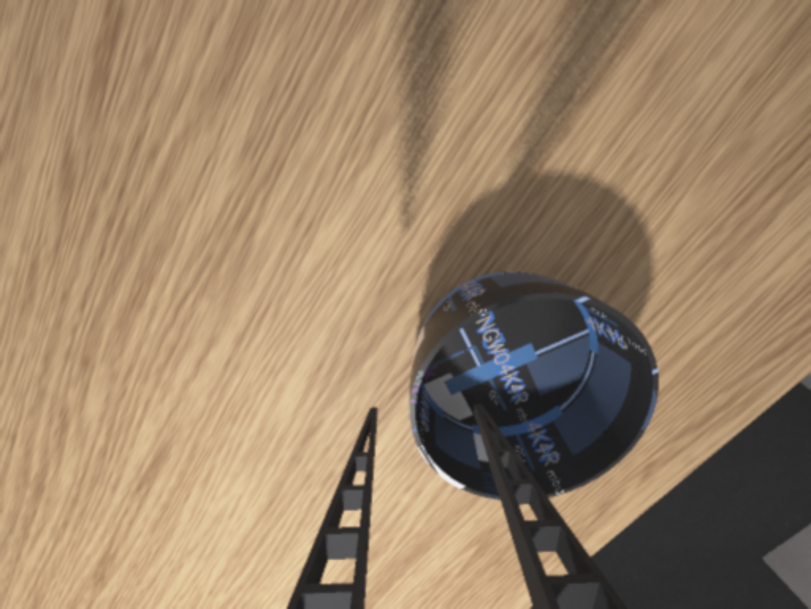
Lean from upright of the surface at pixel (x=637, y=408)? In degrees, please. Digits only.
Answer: 1
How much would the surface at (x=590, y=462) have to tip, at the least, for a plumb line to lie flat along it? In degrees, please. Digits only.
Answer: 1
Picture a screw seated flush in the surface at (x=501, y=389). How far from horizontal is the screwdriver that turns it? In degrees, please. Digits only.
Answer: 90
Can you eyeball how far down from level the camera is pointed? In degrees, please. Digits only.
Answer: 69
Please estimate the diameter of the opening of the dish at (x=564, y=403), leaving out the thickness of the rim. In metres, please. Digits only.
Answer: 0.114
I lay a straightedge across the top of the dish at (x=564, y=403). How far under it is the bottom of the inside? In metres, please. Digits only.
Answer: 0.050
